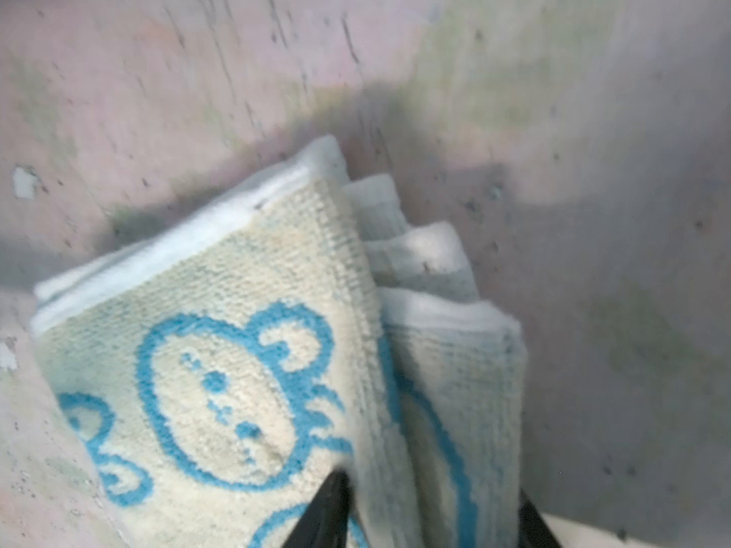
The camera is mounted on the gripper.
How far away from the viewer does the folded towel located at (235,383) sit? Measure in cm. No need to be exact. 9 cm.
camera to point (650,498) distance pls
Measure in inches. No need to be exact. About 3 in.
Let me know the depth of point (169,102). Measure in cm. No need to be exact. Somewhere near 11 cm.
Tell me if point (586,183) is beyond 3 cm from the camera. yes
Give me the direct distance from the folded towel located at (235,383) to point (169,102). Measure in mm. Around 76 mm.
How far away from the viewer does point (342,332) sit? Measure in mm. That's 73 mm.
